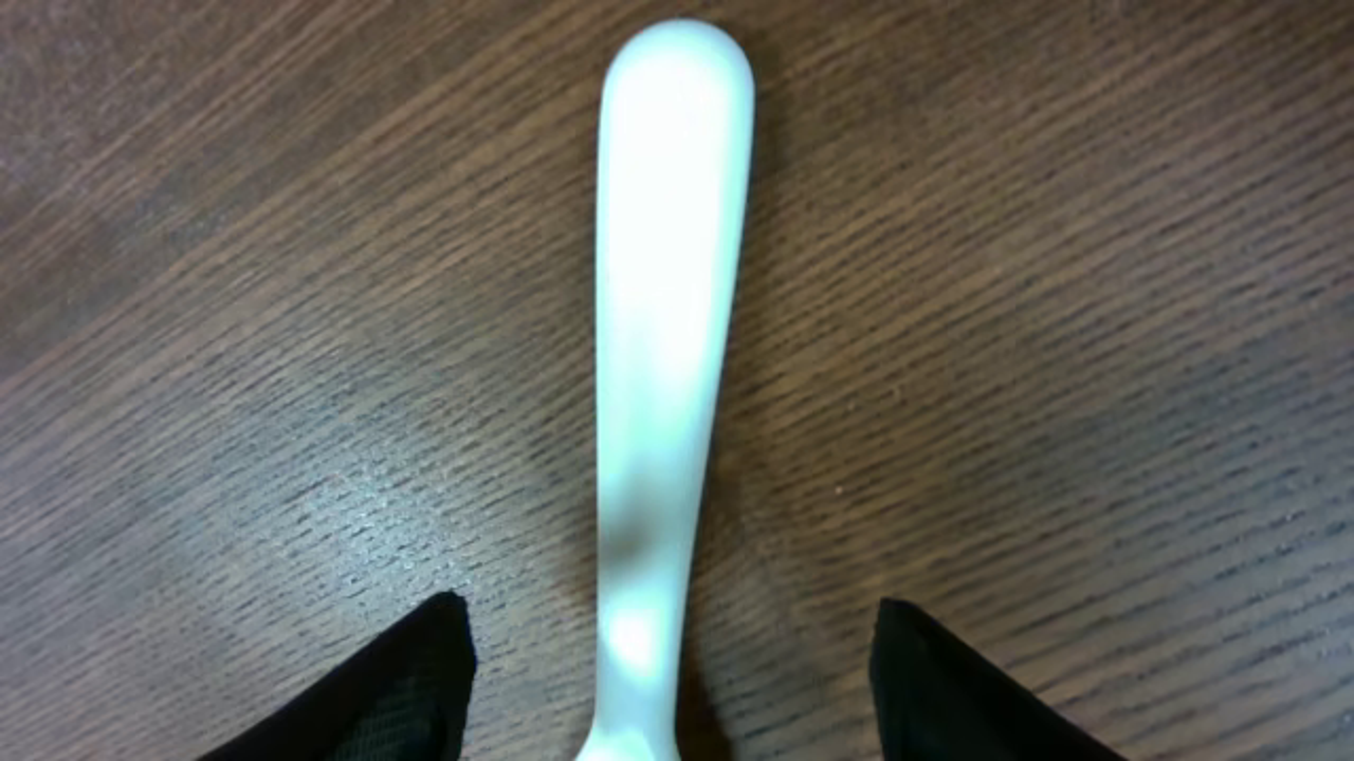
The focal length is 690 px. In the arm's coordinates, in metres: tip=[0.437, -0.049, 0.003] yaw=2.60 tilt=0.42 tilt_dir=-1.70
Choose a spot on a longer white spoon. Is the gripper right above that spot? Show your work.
Longer white spoon: at (673, 146)
Spot straight below the gripper: (679, 606)
Gap right in the image ≈ 0.001 m
Gap up in the image ≈ 0.066 m
Image right, in the arm's axes = (cos(yaw), sin(yaw)) = (cos(2.60), sin(2.60)) = (-0.857, 0.516)
Image up, in the arm's axes = (-sin(yaw), cos(yaw)) = (-0.516, -0.857)
Move = gap right × image right + gap up × image up = 0.001 × (-0.857, 0.516) + 0.066 × (-0.516, -0.857) = (-0.035, -0.056) m
Goal = tip + move = (0.437, -0.049) + (-0.035, -0.056) = (0.402, -0.105) m
Distance to move = √((-0.035)² + (-0.056)²) = 0.066 m
Lined up (within 0.02 m)? 0.066 ≥ 0.02, so no
